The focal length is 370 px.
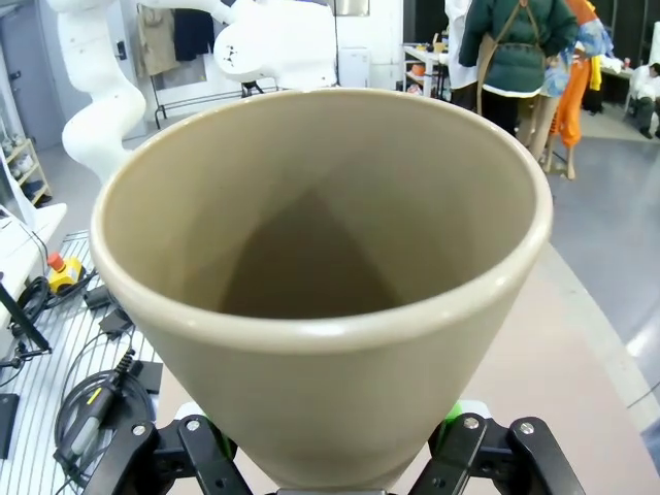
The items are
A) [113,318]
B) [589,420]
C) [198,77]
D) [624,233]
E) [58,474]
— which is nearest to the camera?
[589,420]

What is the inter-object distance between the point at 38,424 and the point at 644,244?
2.962 meters

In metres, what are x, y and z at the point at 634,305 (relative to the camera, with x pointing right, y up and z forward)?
(1.584, -0.236, 1.493)

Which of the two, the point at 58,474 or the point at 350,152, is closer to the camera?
the point at 350,152

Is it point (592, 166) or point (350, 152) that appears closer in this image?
point (350, 152)

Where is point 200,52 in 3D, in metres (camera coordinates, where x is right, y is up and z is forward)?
(-1.312, 2.074, 3.156)

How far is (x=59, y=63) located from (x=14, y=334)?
378.4cm

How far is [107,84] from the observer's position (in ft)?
2.010

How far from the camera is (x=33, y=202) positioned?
240.2 centimetres

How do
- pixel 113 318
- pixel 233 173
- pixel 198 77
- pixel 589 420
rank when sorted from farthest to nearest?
1. pixel 198 77
2. pixel 113 318
3. pixel 589 420
4. pixel 233 173

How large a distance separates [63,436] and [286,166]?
67.9 centimetres

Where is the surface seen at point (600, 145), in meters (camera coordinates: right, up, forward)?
(2.669, 1.144, 2.922)

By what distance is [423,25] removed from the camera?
3.355 metres

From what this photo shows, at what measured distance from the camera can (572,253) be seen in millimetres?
1815

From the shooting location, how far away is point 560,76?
5.334ft

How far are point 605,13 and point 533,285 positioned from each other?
504.1 centimetres

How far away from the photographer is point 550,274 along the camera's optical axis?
1702mm

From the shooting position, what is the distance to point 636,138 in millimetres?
3148

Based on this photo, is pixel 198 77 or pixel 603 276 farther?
pixel 198 77

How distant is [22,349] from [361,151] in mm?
809

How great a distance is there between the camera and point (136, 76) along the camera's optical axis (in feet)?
9.876

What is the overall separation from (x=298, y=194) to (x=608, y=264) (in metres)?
2.273

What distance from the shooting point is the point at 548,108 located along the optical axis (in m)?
1.791
